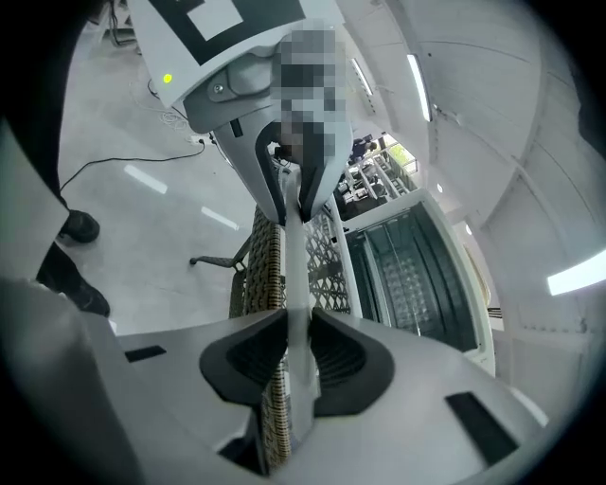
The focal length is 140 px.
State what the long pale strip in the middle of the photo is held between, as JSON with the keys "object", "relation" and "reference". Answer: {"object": "long pale strip", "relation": "held between", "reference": "dark gripper fingers"}
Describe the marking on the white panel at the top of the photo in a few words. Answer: black square outline on white
the depth at the spot located at (294, 270)? Measure in inches. Return JSON. Answer: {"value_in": 5.0}
What's the depth of the spot at pixel (426, 156) in this frame? Measure in inches. Return JSON. Answer: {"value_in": 102.9}
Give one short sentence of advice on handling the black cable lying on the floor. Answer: Lift it gently without yanking it, and keep it clear of people's feet.
what is distance of the spot at pixel (183, 185) to the camera
Measure in inches. Return JSON. Answer: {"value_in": 28.1}
